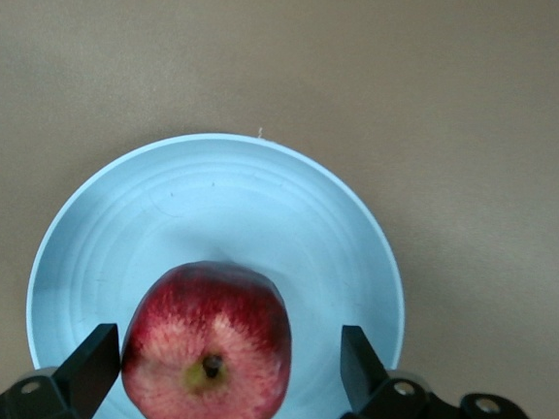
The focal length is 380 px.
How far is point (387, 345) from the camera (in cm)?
20.3
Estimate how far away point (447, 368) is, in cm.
23.1
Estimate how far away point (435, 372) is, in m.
0.232
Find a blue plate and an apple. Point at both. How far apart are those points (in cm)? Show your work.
Blue plate: at (212, 201), depth ≈ 21.1 cm
Apple: at (207, 346), depth ≈ 13.4 cm
Offset across the image ≈ 5.3 cm
Depth offset = 21.1 − 13.4 = 7.7 cm
Distance = √(offset across the image² + depth offset²) = √(5.3² + 7.7²) = 9.3 cm
